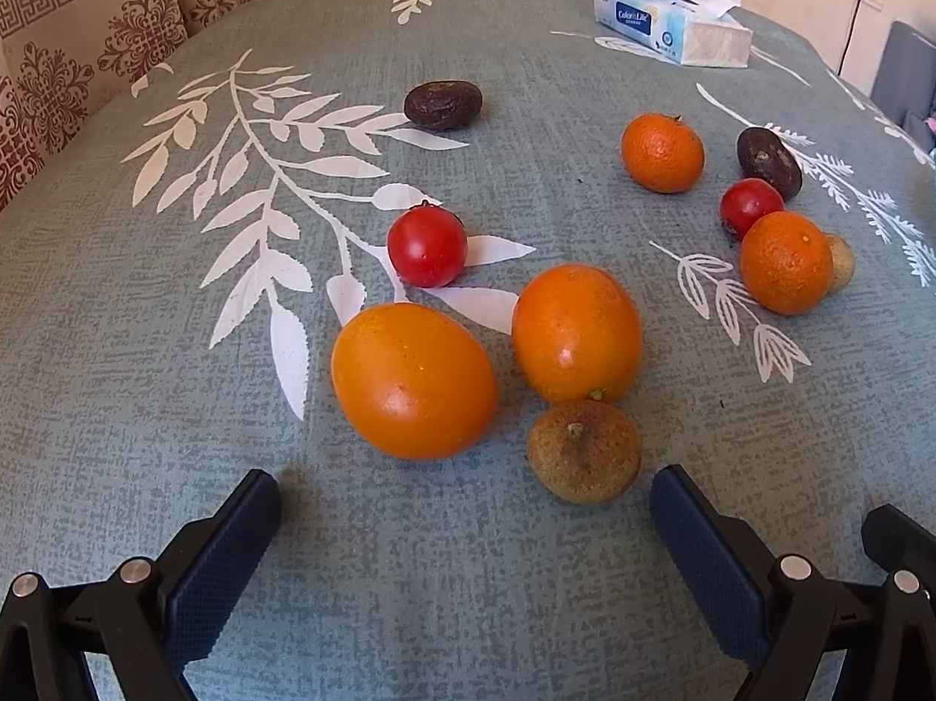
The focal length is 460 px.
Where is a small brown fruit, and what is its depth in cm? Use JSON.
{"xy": [585, 451], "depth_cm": 10.0}
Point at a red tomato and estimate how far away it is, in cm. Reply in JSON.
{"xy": [426, 246], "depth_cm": 14.2}
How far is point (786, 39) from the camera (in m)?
0.366
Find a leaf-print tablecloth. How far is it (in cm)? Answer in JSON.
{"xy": [97, 372], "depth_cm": 13.2}
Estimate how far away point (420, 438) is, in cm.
10.2
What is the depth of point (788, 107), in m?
0.260
